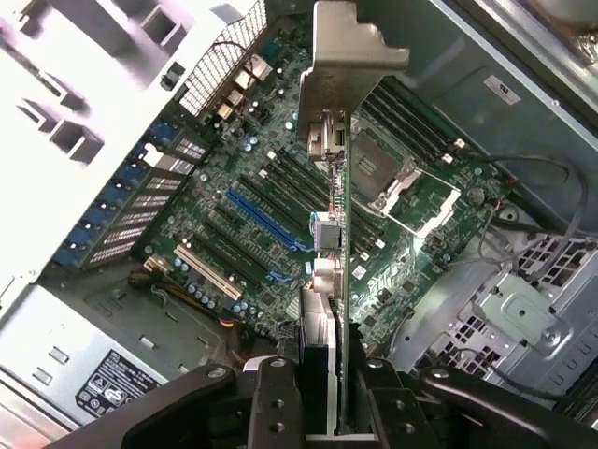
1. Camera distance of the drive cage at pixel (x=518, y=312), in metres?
The drive cage at pixel (x=518, y=312) sits about 0.336m away.
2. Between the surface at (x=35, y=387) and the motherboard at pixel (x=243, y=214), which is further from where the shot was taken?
the motherboard at pixel (x=243, y=214)
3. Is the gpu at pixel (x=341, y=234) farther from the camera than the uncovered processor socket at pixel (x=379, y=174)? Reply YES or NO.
NO
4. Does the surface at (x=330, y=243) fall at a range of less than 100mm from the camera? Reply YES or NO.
NO
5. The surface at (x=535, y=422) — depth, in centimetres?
Around 7.9cm.
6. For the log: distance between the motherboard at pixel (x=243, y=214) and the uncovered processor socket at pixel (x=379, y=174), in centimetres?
They're about 15.4cm apart.
